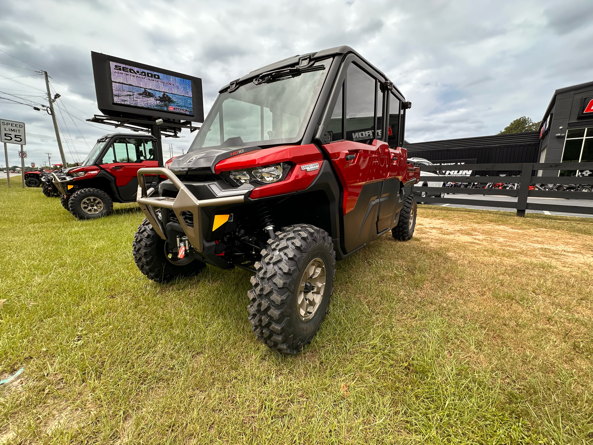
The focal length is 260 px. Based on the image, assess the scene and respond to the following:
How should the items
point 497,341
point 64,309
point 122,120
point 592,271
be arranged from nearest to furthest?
point 497,341 < point 64,309 < point 592,271 < point 122,120

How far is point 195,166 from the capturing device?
69.8 inches

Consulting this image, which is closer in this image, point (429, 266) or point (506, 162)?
point (429, 266)

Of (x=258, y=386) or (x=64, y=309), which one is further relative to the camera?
(x=64, y=309)

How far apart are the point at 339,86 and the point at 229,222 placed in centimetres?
140

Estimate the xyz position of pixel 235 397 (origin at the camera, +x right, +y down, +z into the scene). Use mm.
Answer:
(-345, 986, 1466)

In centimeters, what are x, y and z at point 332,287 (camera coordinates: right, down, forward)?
(28, 51, 204)

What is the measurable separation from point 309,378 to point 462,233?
4964mm

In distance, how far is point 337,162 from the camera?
205cm

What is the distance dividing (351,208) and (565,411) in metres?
1.72

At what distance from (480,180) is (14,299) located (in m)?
9.69

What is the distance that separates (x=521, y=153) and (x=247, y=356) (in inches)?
1249

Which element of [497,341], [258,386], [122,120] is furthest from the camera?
[122,120]

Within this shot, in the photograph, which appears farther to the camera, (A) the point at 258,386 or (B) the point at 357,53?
(B) the point at 357,53

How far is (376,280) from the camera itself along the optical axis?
286 centimetres

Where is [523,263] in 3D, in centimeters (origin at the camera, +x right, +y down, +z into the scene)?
(296, 54, 339)

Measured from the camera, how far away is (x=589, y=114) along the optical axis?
49.1 feet

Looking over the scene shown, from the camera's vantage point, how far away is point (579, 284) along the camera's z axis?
9.07 ft

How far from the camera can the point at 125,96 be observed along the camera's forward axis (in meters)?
11.8

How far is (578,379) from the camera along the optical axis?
5.06ft

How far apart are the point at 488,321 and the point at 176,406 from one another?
2341 mm

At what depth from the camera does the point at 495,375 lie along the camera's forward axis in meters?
1.57

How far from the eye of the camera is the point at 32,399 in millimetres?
1424
